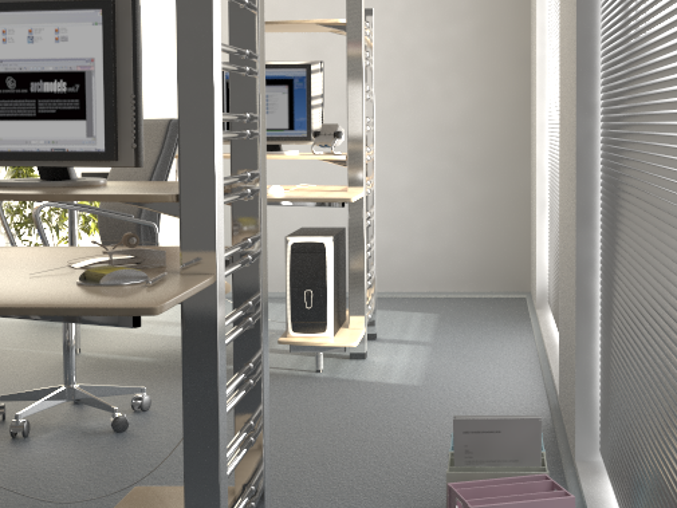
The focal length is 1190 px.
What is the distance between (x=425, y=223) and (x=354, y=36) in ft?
6.94

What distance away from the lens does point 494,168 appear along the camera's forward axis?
6.92 metres

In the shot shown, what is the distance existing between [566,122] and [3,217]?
2036 mm

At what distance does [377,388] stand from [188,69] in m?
2.52

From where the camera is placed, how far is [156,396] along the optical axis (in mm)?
4635

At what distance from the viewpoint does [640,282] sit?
2440mm

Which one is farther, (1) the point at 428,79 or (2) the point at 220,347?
(1) the point at 428,79

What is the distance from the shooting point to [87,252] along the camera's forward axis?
111 inches

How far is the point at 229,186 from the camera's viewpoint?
9.34 ft

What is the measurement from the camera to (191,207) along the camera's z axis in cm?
238

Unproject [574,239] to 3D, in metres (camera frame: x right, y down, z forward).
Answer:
(0.68, -0.04, 3.40)

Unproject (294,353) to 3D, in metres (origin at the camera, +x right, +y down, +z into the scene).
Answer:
(-0.19, 0.44, 5.42)

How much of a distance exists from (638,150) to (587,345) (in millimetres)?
1018

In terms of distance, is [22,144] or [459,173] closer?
[22,144]

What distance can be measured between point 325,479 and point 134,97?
1390 mm

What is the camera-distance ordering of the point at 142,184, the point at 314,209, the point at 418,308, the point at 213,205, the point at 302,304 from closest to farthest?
the point at 213,205 → the point at 142,184 → the point at 302,304 → the point at 418,308 → the point at 314,209

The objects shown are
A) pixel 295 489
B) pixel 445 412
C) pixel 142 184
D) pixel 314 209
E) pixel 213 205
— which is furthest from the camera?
pixel 314 209

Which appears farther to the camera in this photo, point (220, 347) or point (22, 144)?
point (22, 144)

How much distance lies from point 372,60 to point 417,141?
57.8 inches

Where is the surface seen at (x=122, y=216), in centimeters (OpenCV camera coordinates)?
(-70, -13, 402)

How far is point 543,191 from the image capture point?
611 centimetres

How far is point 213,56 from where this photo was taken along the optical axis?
235cm

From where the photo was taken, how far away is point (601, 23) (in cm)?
328
